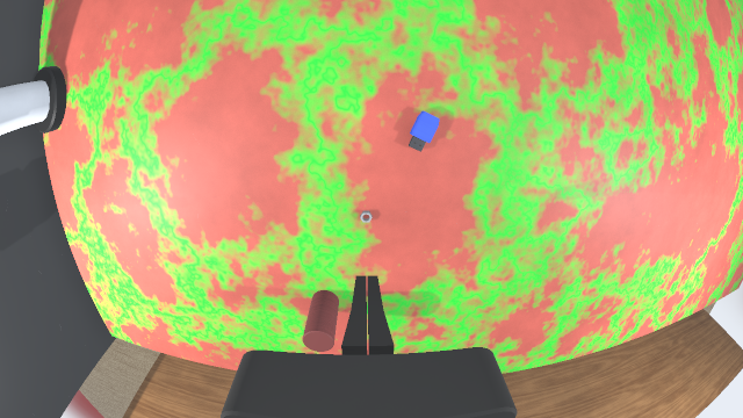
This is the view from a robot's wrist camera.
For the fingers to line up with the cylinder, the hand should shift 42mm to the left.
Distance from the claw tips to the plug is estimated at 127mm.
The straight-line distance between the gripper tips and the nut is 89mm.
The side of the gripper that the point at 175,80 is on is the left.
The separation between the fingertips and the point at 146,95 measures 276mm.
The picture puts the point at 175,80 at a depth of 215mm.
